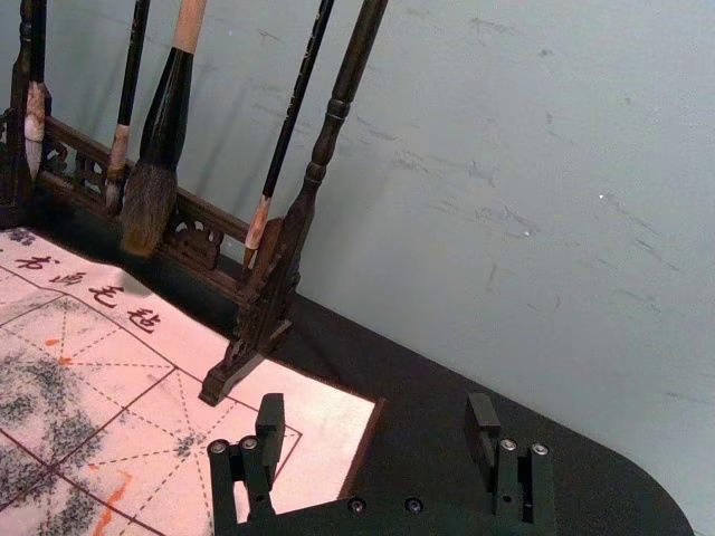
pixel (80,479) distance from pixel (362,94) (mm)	333
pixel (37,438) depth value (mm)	230
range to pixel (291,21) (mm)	375
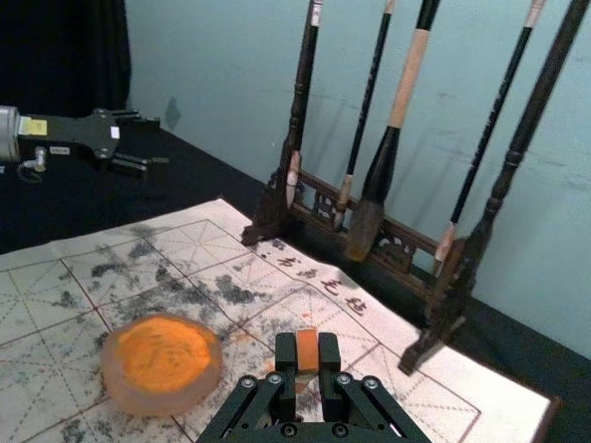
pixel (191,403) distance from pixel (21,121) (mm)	331
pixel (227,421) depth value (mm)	113
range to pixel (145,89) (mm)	920
